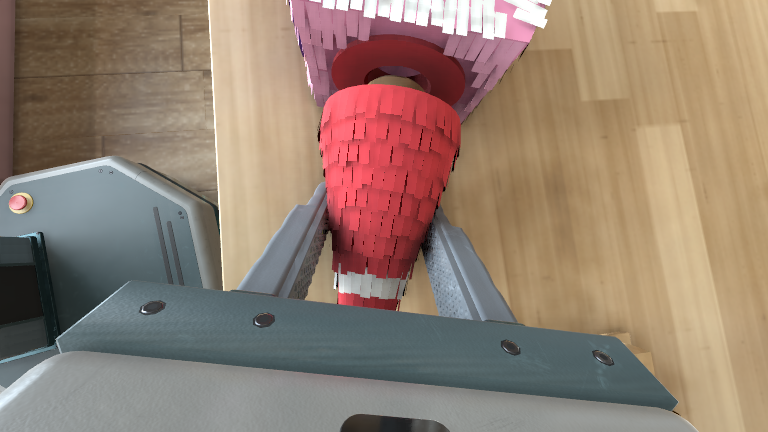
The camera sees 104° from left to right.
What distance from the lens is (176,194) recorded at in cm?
71.5

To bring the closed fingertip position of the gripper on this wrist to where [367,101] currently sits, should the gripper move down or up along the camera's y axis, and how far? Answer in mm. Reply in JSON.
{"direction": "up", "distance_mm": 47}

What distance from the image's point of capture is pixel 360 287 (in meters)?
0.153

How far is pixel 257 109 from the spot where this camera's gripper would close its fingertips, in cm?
11.6

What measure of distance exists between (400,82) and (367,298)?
11.6 cm

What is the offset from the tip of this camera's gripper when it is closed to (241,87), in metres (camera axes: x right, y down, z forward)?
(-0.102, -0.089, 0.018)

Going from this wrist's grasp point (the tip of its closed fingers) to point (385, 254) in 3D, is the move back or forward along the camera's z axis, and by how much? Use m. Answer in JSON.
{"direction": "back", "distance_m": 0.060}

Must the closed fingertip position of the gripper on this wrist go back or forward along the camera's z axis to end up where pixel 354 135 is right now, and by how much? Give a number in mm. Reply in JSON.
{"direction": "back", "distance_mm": 64}

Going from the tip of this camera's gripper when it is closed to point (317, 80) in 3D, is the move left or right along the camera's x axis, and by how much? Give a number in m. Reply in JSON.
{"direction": "left", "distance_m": 0.038}

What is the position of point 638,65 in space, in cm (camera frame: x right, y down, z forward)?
(21.9, -12.9, 26.1)

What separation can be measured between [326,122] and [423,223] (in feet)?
0.242

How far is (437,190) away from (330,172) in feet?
0.187

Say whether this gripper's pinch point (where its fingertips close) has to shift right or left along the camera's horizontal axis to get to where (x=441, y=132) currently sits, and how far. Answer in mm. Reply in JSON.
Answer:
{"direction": "right", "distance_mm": 33}

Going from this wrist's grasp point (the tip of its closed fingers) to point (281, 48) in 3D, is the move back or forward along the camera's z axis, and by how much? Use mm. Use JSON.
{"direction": "forward", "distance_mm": 24}

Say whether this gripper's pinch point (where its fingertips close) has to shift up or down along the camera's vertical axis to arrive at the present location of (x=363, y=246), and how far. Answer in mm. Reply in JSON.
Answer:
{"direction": "down", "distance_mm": 22}

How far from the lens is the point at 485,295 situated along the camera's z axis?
4.32 inches

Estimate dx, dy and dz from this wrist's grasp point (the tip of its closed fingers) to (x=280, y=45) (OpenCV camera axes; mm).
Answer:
(-75, -124, 25)

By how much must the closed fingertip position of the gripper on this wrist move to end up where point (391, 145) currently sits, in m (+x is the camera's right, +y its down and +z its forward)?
(0.008, -0.026, -0.067)

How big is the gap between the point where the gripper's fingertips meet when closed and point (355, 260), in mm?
65

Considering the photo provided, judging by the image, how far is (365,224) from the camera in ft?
0.483
